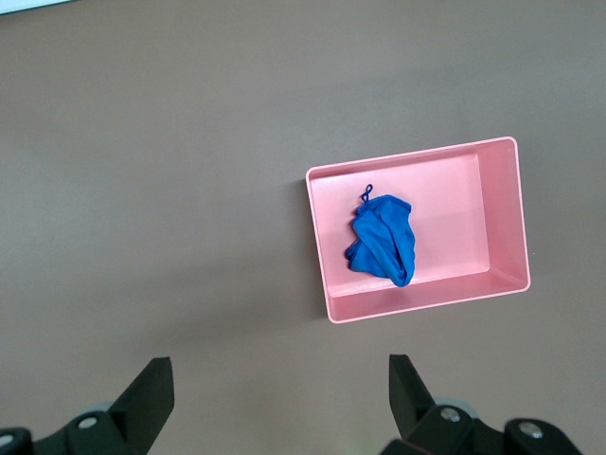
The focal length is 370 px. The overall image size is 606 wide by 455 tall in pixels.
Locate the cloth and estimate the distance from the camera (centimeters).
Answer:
[382,239], 60.7 centimeters

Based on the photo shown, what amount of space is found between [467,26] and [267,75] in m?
0.35

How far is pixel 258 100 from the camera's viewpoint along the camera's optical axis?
2.034 feet

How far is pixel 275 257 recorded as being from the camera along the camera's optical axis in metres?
0.65

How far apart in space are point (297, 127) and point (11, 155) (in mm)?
491

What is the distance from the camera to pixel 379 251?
60.6 cm

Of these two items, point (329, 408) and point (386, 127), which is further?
point (329, 408)

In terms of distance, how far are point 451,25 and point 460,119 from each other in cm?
15.8

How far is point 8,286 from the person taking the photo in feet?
2.11

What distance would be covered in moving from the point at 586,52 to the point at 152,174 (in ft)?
2.54

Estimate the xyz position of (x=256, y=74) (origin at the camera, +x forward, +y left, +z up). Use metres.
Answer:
(0.615, 0.083, 0.260)

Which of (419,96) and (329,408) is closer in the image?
(419,96)

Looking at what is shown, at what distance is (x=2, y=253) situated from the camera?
63.6 cm

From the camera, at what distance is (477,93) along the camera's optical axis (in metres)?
0.63

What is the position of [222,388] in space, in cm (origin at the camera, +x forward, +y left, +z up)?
(67.1, 15.2, -29.3)

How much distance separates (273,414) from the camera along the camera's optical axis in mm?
679

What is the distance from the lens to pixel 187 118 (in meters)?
0.62

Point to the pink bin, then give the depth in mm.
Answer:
(417, 303), 580 mm
